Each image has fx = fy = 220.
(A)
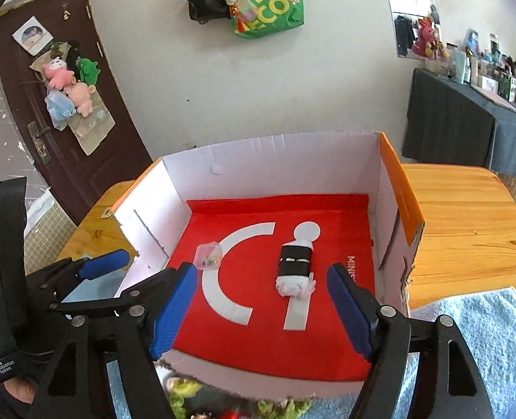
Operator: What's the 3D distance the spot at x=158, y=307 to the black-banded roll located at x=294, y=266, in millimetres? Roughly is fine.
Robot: 153 millimetres
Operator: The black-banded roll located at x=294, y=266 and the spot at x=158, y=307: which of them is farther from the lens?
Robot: The black-banded roll located at x=294, y=266
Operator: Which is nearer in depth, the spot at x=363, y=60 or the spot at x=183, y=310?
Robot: The spot at x=183, y=310
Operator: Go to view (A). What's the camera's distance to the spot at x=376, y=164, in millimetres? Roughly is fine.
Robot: 207 millimetres
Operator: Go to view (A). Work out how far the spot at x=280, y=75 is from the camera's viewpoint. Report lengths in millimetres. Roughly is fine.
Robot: 995 millimetres
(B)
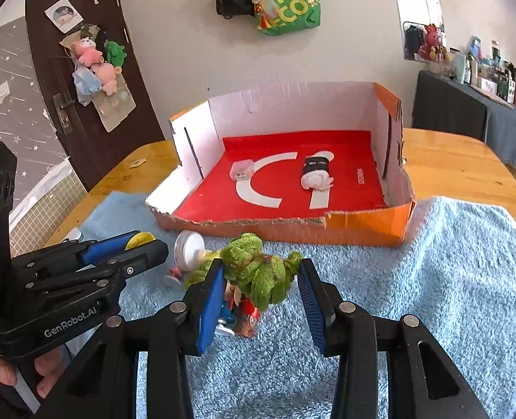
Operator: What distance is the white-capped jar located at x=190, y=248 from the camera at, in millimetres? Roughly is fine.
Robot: 192 millimetres
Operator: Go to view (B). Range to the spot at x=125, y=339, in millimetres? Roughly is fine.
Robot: 57 millimetres
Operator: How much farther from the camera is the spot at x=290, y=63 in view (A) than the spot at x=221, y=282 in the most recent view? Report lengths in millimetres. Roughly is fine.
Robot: 830 millimetres
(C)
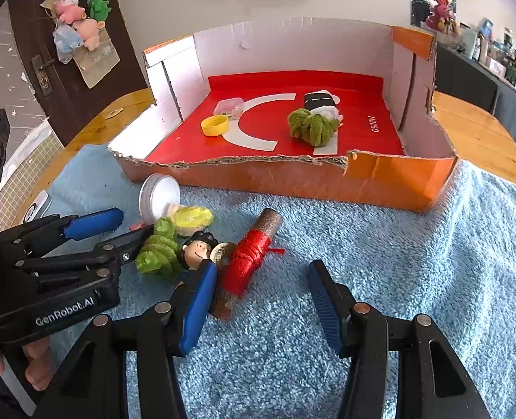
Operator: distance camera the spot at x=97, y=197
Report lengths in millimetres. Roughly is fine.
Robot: 201 millimetres
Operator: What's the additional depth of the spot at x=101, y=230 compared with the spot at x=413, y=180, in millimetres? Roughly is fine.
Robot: 52 millimetres
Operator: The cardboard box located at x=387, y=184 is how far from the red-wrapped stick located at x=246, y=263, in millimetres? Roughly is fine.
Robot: 93 millimetres
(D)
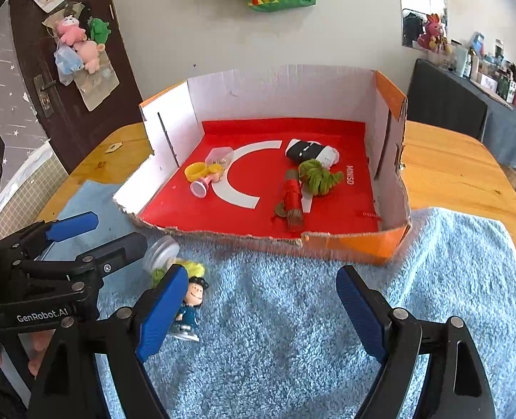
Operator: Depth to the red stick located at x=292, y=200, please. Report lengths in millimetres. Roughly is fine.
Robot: 197 millimetres
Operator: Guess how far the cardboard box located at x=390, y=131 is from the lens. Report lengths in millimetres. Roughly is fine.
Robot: 175 millimetres
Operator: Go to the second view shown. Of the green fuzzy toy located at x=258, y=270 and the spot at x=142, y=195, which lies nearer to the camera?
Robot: The green fuzzy toy located at x=258, y=270
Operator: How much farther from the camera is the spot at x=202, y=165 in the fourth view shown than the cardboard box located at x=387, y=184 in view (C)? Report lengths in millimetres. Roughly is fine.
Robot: 162 millimetres
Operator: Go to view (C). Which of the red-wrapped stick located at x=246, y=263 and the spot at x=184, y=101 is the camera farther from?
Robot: The spot at x=184, y=101
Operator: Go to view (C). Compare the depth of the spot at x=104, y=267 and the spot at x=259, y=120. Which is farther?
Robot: The spot at x=259, y=120
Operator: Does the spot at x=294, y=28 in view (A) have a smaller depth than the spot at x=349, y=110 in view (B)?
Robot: No
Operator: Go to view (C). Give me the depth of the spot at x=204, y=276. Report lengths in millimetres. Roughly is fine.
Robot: 97 millimetres
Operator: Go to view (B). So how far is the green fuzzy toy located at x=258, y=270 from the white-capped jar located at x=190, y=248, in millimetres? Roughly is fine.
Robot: 110 millimetres
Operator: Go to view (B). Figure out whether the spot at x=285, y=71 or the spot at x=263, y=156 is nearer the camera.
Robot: The spot at x=263, y=156
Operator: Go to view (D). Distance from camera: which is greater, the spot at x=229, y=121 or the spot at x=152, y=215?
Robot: The spot at x=229, y=121
